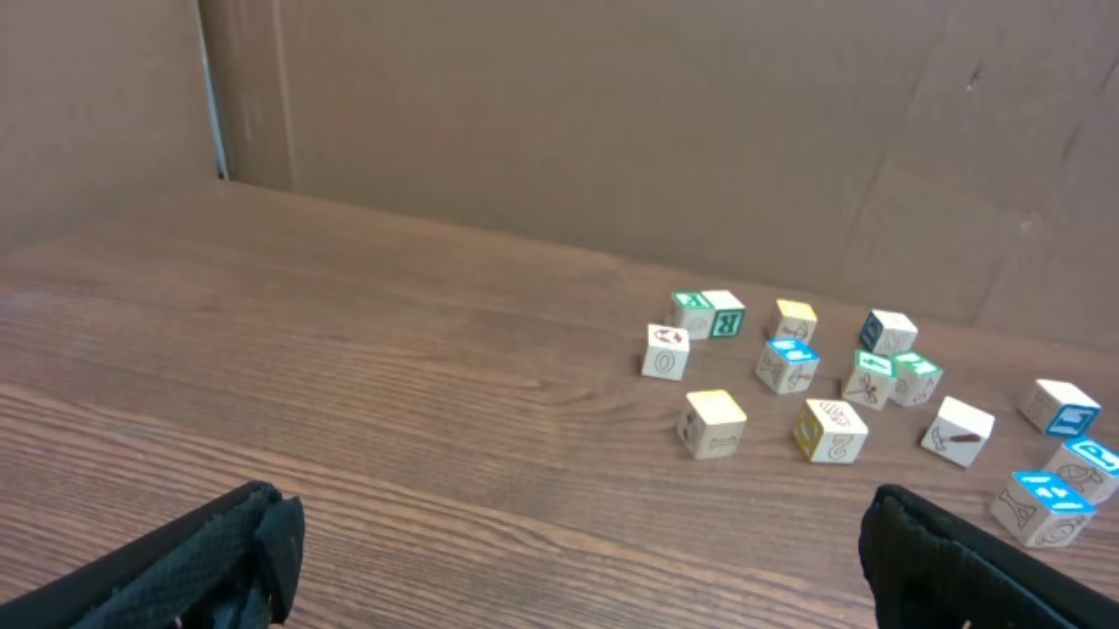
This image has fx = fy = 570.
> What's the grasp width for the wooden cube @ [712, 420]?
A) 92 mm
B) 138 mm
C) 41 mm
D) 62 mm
C
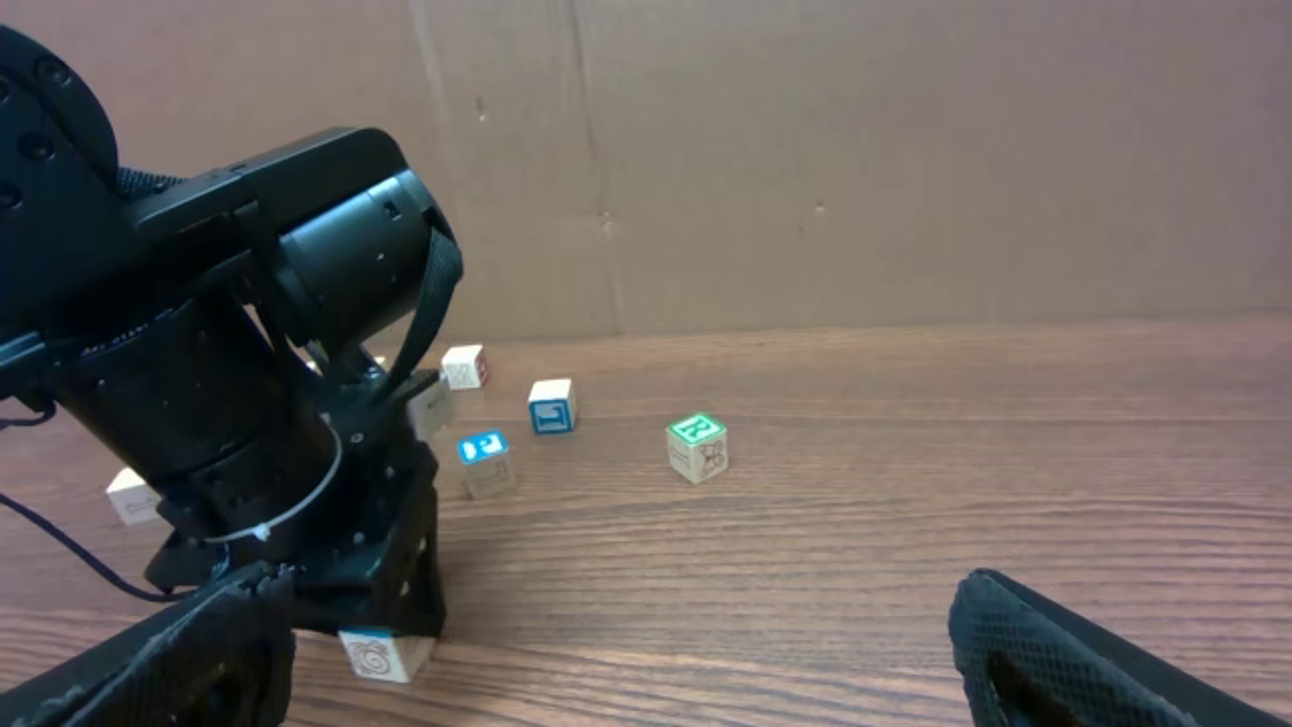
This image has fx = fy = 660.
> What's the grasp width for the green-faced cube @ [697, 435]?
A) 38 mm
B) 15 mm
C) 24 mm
A
